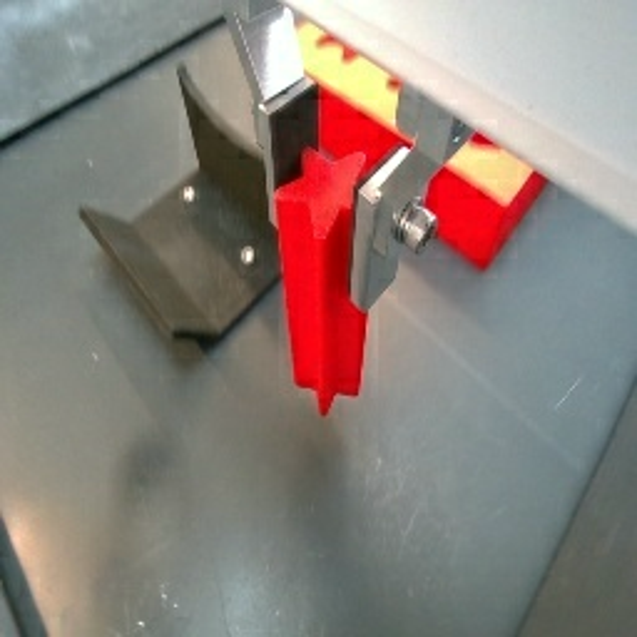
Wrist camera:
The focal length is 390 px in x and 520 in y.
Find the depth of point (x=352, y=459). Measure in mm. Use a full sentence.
Point (x=352, y=459) appears at a camera distance of 226 mm.
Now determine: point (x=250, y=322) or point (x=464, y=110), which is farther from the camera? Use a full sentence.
Between point (x=250, y=322) and point (x=464, y=110), the object deeper in the scene is point (x=250, y=322).
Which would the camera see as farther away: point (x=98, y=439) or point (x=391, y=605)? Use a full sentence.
Comparing point (x=98, y=439) with point (x=391, y=605), the object at greater depth is point (x=98, y=439).
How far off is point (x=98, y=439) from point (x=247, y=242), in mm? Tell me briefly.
Straight-line distance, point (x=247, y=242) to point (x=98, y=439): 142 mm.
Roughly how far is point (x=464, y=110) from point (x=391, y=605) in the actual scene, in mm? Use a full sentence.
Point (x=464, y=110) and point (x=391, y=605) sit about 182 mm from each other.
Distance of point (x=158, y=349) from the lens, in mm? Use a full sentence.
In camera coordinates, point (x=158, y=349) has a depth of 264 mm.
